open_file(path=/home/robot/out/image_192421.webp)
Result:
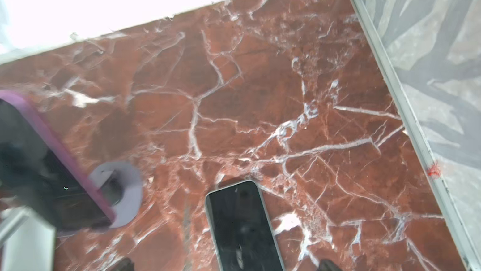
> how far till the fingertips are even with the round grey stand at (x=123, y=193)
169 millimetres
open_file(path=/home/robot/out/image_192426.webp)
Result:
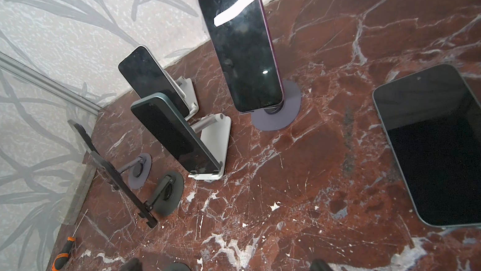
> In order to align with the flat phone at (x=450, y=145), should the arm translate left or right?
Right
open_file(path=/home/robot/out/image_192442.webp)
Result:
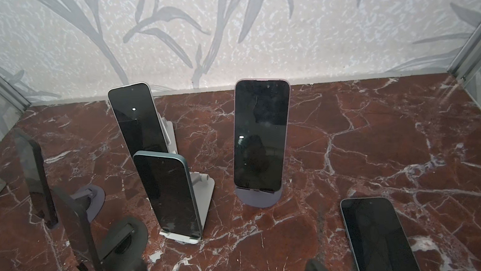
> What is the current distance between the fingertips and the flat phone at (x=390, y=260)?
295 millimetres
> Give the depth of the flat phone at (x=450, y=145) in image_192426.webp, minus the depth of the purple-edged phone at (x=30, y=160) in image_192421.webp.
30 millimetres
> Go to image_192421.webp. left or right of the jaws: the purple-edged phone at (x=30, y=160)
Left
